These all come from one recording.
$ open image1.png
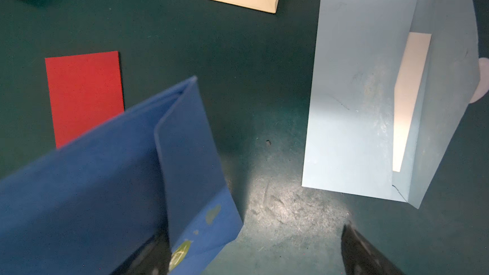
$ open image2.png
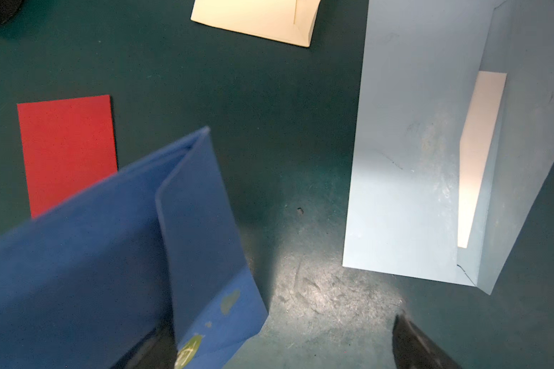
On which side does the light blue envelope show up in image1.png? right
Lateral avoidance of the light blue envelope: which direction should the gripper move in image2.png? left
